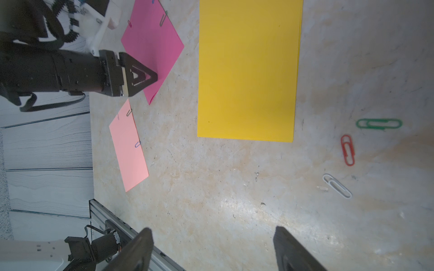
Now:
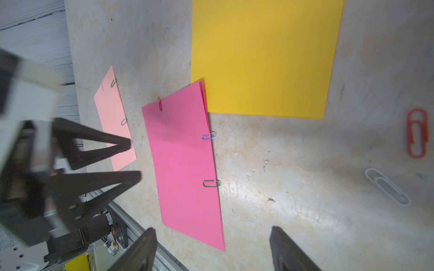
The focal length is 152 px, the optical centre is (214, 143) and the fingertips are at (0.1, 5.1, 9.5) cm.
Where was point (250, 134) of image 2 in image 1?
[244, 153]
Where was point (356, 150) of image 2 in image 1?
[315, 162]
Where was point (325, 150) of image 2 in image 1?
[297, 163]
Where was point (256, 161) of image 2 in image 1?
[250, 174]
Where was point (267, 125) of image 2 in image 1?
[256, 146]
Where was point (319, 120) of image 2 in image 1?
[290, 142]
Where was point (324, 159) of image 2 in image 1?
[296, 170]
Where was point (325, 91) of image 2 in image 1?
[292, 123]
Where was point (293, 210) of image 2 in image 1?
[279, 210]
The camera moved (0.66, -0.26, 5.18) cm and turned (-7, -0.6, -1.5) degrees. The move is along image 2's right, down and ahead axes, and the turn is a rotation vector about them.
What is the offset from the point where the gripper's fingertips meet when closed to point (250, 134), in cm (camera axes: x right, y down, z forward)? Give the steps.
Match in image 1: (244, 153)
Lens distortion: small
Without the rotation = (244, 153) rotated by (7, 0.6, 1.5) degrees = (246, 135)
Shift in x = 246 − 250 = -4 px, too small to triangulate
Depth by eye ≈ 15.7 cm
Right of the camera = (x − centre x) × depth ÷ focal length = (250 − 214) × 15.7 ÷ 152 = 3.7 cm
Down from the camera = (y − centre y) × depth ÷ focal length = (134 − 143) × 15.7 ÷ 152 = -0.9 cm
From the fingertips = (right, down, depth) − fingertips = (3.7, -0.9, 15.7) − (0.1, 5.1, 9.5) = (3.6, -6.0, 6.2) cm
Is that point where the fingertips would close? no
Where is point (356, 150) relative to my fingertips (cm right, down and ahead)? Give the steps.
Match in image 1: (315, 162)
Lens distortion: small
Without the rotation = (315, 162) rotated by (7, 0.6, 1.5) degrees = (316, 146)
Shift in x = 316 − 356 = -40 px
Pixels from centre = 316 − 214 = 102 px
Depth = (focal length × move right − pixels from centre × move ahead) ÷ shift = (152 × 0.66 − 102 × 5.18) ÷ (-40) = (100.32 − 528.36) ÷ (-40) = -428.04 ÷ (-40) = 10.7 cm
Right of the camera = (x − centre x) × depth ÷ focal length = (356 − 214) × 10.7 ÷ 152 = 10.0 cm
Down from the camera = (y − centre y) × depth ÷ focal length = (150 − 143) × 10.7 ÷ 152 = 0.5 cm
From the fingertips = (right, down, depth) − fingertips = (10.0, 0.5, 10.7) − (0.1, 5.1, 9.5) = (9.9, -4.6, 1.2) cm
Is that point where the fingertips would close? no
